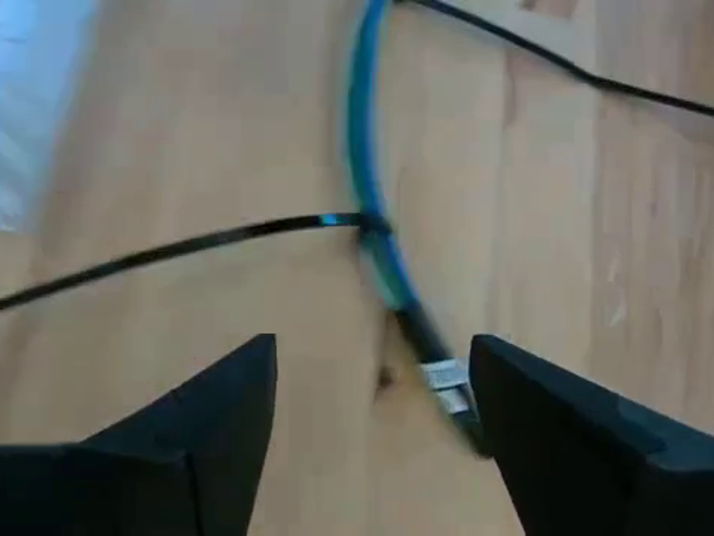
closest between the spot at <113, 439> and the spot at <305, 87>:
The spot at <113, 439>.
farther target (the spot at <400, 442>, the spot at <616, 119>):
The spot at <616, 119>.
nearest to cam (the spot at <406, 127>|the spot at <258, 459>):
The spot at <258, 459>.
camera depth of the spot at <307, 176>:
196 mm.
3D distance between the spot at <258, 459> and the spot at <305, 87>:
160 mm.
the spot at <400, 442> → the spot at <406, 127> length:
131 mm.
